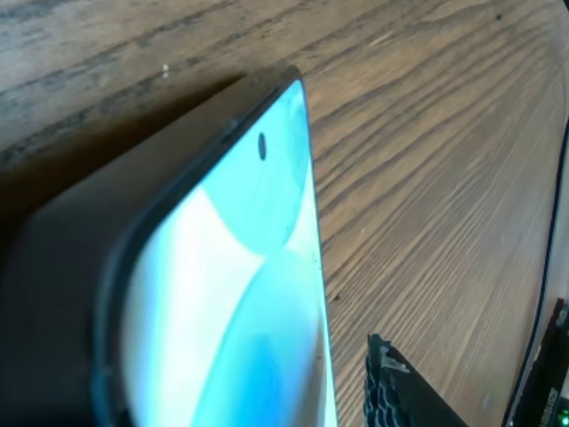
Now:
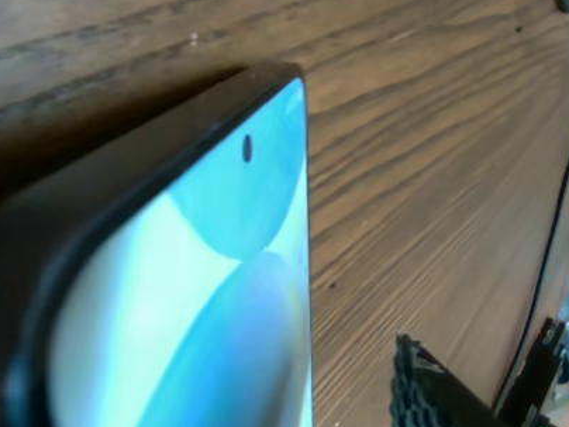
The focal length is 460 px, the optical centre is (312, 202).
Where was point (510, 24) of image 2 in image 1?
[489, 13]
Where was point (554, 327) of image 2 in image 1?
[566, 308]
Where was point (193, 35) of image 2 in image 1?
[164, 67]
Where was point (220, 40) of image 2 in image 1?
[193, 67]
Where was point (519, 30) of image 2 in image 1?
[498, 17]
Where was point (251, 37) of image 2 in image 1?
[225, 60]
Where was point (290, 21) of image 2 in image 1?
[264, 39]
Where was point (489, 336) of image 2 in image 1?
[502, 325]
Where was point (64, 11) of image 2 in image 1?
[25, 60]
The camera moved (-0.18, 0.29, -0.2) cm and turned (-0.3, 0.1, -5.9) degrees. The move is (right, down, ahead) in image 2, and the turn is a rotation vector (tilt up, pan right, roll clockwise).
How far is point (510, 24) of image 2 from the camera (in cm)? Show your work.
Same point in image 1: (489, 13)
Lens distortion: small
Corrected for the turn = (489, 13) rotated by (0.3, -0.1, 5.9) degrees = (507, 30)
Shift in y = 30 - 24 = 6 px, too small to triangulate
Depth by eye ≈ 18.3 cm
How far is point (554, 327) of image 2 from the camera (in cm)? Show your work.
Same point in image 1: (566, 308)
Lens distortion: small
Corrected for the turn = (566, 308) rotated by (0.3, -0.1, 5.9) degrees = (553, 331)
Shift in y = 331 - 327 = 4 px, too small to triangulate
Depth by eye ≈ 51.3 cm
